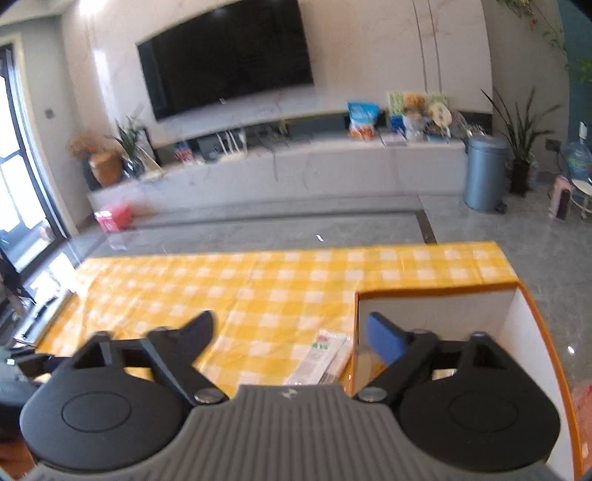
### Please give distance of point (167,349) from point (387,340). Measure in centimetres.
Approx. 7.8 centimetres.

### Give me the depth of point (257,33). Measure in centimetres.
Approx. 126.5 centimetres.

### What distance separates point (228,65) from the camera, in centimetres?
Approx. 142.0 centimetres.

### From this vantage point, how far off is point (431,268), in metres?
Approx. 0.446 metres.

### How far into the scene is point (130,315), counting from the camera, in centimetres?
Approx. 48.4 centimetres.

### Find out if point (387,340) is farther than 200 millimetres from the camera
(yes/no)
No.

